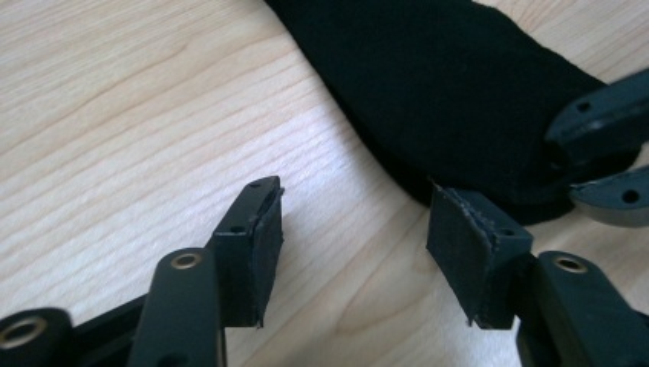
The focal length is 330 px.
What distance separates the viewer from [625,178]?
70 millimetres

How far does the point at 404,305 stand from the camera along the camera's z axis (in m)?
0.10

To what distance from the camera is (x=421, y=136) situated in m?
0.10

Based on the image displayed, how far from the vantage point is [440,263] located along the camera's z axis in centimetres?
9.6

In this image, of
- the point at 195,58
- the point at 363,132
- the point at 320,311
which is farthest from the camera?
the point at 195,58

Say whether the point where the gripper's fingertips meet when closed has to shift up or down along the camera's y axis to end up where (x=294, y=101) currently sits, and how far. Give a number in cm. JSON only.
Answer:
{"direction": "up", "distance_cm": 4.0}

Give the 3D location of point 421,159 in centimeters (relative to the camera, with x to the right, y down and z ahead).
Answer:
(2.8, -0.7, 9.7)

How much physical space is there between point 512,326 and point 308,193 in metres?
0.07

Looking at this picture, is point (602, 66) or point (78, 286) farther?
point (602, 66)

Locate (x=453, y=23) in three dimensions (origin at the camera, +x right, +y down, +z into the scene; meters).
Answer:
(0.052, -0.064, 0.132)

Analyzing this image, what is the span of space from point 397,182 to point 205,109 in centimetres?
7.8

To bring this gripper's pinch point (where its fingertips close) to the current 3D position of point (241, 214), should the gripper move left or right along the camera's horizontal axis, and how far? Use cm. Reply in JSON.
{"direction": "left", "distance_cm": 2.9}

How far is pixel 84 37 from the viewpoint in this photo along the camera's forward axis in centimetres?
14.4

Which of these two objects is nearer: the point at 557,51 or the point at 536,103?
the point at 536,103

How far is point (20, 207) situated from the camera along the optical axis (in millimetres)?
111

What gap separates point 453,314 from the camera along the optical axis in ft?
0.33

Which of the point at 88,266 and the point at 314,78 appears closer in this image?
the point at 88,266

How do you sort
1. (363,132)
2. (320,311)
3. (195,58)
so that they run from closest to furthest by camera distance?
(320,311) → (363,132) → (195,58)

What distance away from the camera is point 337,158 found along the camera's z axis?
0.12 metres

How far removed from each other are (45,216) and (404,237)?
4.73 inches

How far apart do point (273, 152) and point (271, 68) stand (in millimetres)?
41

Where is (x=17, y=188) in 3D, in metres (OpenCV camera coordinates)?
(-0.106, 0.002, 0.114)

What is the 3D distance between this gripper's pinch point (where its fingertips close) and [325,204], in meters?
0.009

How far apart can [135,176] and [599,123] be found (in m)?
0.14

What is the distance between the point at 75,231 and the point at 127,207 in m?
0.02

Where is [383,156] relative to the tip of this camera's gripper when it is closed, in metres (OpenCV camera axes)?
(0.011, -0.017, 0.002)

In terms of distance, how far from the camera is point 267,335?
9.7cm
